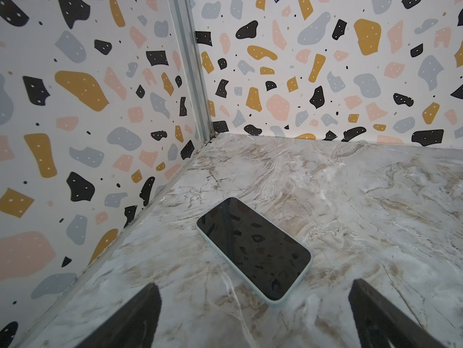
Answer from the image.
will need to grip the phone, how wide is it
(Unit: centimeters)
7.2 cm
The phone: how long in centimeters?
14.8 cm
